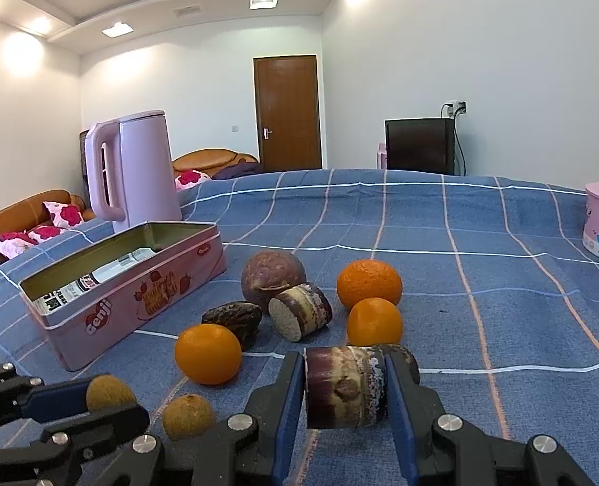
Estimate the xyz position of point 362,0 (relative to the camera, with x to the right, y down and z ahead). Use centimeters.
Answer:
(50.7, -239.7, 244.0)

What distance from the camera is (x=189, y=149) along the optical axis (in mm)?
4105

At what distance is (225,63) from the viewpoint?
152.97 inches

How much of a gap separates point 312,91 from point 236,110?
109.4 centimetres

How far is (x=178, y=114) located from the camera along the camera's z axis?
12.950ft

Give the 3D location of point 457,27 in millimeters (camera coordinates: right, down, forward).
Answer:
(815, -1243, 1341)

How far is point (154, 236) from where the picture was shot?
1.306 ft

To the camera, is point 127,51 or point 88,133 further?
point 127,51

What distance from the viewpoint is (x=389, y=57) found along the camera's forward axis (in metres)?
2.205

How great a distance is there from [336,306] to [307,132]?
14.613 feet

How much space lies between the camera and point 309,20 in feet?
12.763

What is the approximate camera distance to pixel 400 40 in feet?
6.495

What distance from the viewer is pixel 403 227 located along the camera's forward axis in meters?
0.406

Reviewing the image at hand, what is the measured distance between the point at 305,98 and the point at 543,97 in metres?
3.721

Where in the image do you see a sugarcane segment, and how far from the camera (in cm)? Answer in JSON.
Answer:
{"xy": [345, 387], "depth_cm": 10.3}

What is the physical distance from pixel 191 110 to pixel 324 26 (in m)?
2.152

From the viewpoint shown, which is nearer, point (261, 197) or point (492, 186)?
point (492, 186)

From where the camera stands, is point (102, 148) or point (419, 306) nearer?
point (419, 306)
